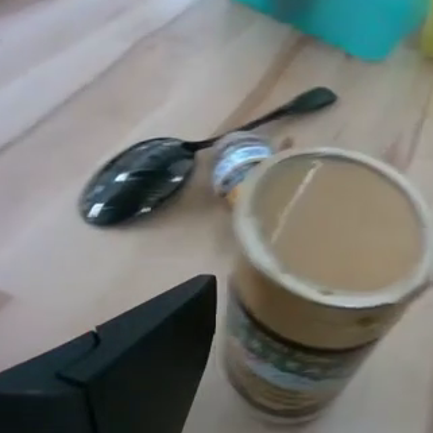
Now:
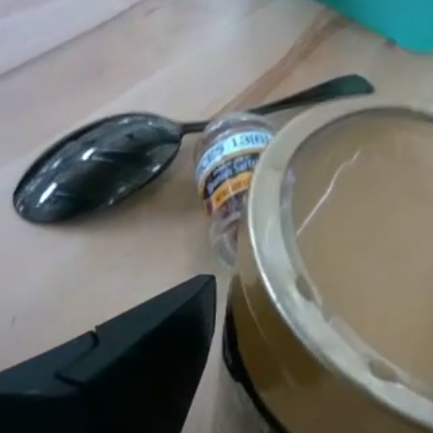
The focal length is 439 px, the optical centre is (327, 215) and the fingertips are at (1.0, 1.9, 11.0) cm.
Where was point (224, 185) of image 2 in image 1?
[236, 188]
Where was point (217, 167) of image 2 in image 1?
[229, 175]
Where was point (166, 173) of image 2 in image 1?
[187, 183]
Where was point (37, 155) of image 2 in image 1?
[85, 178]
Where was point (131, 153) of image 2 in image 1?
[155, 170]
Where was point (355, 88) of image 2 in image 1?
[321, 99]
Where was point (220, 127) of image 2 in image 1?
[225, 144]
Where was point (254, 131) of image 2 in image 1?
[251, 146]
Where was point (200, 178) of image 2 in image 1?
[216, 184]
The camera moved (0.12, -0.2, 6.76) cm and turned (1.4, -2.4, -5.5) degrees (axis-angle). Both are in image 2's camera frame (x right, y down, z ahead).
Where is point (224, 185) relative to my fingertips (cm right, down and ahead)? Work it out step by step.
Match in image 1: (236, 188)
Lens distortion: small
Corrected for the turn = (236, 188) rotated by (-1.4, 2.4, 5.5) degrees = (258, 191)
Shift in x = 258 - 224 = 34 px
Pixels from centre = 258 - 327 = -69 px
Depth = (focal length · move right - pixels from centre · move ahead) / shift = (439 · 0.12 - (-69) · 6.76) / 34 = (52.68 - (-466.44)) / 34 = 519.12 / 34 = 15.3 cm
Right of the camera = (x - centre x) · depth / focal length = (224 - 327) · 15.3 / 439 = -3.6 cm
Down from the camera = (y - centre y) · depth / focal length = (185 - 215) · 15.3 / 439 = -1.0 cm
Offset = (right, down, depth) - fingertips = (-3.6, -1.0, 15.3) - (1.0, 1.9, 11.0) = (-4.6, -2.9, 4.3) cm
Between the fingers? no
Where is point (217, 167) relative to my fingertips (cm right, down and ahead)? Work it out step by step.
Match in image 1: (229, 175)
Lens distortion: small
Corrected for the turn = (229, 175) rotated by (-1.4, 2.4, 5.5) degrees = (252, 178)
Shift in x = 252 - 217 = 35 px
Pixels from centre = 252 - 327 = -75 px
Depth = (focal length · move right - pixels from centre · move ahead) / shift = (439 · 0.12 - (-75) · 6.76) / 35 = (52.68 - (-507)) / 35 = 559.68 / 35 = 16.0 cm
Right of the camera = (x - centre x) · depth / focal length = (217 - 327) · 16.0 / 439 = -4.0 cm
Down from the camera = (y - centre y) · depth / focal length = (167 - 215) · 16.0 / 439 = -1.7 cm
Offset = (right, down, depth) - fingertips = (-4.0, -1.7, 16.0) - (1.0, 1.9, 11.0) = (-5.0, -3.6, 5.0) cm
Between the fingers? no
